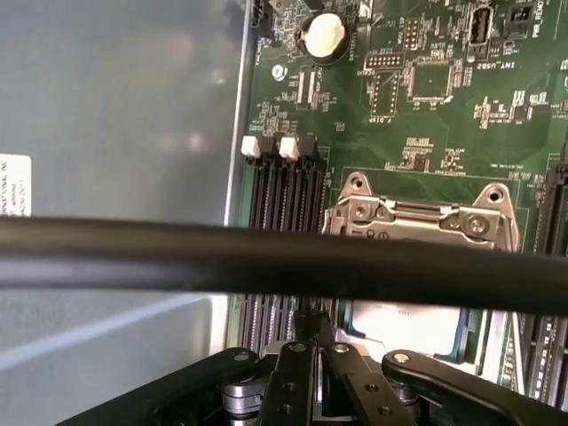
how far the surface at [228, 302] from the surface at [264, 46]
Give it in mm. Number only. 137
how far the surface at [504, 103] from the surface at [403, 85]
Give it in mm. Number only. 40
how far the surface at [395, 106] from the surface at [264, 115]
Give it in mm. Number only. 65
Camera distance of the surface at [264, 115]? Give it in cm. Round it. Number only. 18
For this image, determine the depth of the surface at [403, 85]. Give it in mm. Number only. 152
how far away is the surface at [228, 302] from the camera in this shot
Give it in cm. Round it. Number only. 19
